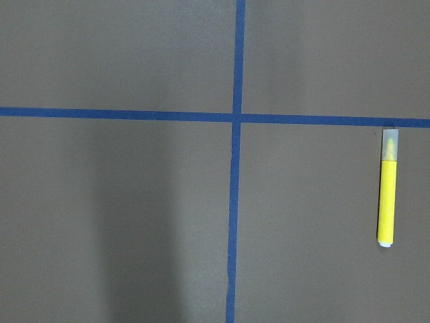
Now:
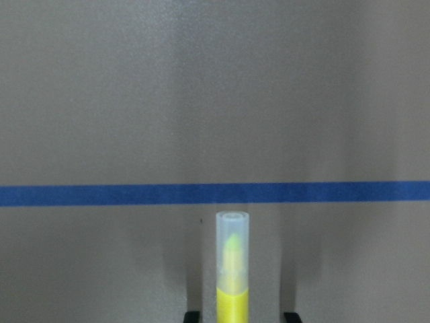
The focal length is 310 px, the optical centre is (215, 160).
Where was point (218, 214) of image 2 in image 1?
[384, 130]
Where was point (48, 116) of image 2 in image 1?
[314, 86]
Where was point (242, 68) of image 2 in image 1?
[394, 69]
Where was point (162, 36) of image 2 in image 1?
[362, 55]
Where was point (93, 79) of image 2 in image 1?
[334, 72]
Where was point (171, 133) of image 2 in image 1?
[364, 95]
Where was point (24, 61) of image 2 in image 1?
[307, 64]
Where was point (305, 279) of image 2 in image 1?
[418, 161]
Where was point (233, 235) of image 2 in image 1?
[391, 138]
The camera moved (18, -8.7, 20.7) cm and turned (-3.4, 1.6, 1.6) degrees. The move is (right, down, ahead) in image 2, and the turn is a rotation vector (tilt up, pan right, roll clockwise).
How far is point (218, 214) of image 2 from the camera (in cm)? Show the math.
In image 1: (384, 130)
Lens distortion: small
Corrected for the turn = (384, 130) rotated by (3.4, -1.6, -1.6) degrees = (373, 107)
Disparity in x = 373 − 218 = 155 px
Pixels from centre = 373 − 215 = 158 px
Depth = (focal length × move right − pixels from centre × move ahead) ÷ disparity = (310 × 18 − 158 × 20.7) ÷ 155 = (5580 − 3270.6) ÷ 155 = 2309.4 ÷ 155 = 14.9 cm
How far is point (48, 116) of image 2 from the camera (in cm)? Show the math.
In image 1: (314, 86)
Lens distortion: small
Corrected for the turn = (314, 86) rotated by (3.4, -1.6, -1.6) degrees = (304, 64)
Disparity in x = 304 − 48 = 256 px
Pixels from centre = 304 − 215 = 89 px
Depth = (focal length × move right − pixels from centre × move ahead) ÷ disparity = (310 × 18 − 89 × 20.7) ÷ 256 = (5580 − 1842.3) ÷ 256 = 3737.7 ÷ 256 = 14.6 cm
